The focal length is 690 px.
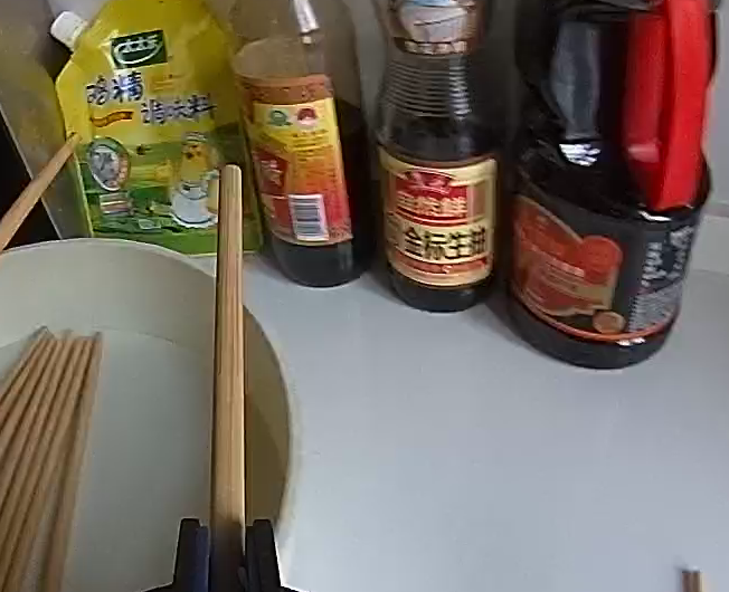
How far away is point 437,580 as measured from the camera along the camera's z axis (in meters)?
0.274

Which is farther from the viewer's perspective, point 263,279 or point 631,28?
point 263,279

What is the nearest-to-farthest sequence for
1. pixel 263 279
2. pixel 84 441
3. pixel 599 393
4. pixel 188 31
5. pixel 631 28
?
1. pixel 631 28
2. pixel 84 441
3. pixel 599 393
4. pixel 188 31
5. pixel 263 279

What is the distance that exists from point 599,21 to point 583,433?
0.624 ft

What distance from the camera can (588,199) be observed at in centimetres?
29.3

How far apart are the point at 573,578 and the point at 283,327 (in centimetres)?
21.0

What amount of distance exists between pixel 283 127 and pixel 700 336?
10.11 inches

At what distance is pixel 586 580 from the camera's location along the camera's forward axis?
0.882ft

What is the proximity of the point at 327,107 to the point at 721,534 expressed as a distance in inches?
10.85

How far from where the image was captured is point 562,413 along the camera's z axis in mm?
335

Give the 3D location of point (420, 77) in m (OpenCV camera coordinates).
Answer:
(0.028, -0.099, 0.303)

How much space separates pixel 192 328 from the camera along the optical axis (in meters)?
0.336

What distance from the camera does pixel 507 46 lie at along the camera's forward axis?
0.994 ft

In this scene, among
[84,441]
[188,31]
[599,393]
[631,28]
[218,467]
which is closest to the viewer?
[218,467]

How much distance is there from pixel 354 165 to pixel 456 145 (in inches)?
2.65

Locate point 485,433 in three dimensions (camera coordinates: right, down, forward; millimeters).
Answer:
(61, 65, 330)

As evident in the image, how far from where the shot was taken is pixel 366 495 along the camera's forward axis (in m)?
0.308

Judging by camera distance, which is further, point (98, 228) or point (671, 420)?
point (98, 228)

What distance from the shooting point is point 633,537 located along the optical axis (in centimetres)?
28.2

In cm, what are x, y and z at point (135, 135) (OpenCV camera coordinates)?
(-14.1, -10.5, 41.5)

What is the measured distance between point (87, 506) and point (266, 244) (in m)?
0.218

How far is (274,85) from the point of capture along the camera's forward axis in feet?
1.049

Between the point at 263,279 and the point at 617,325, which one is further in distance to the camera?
the point at 263,279
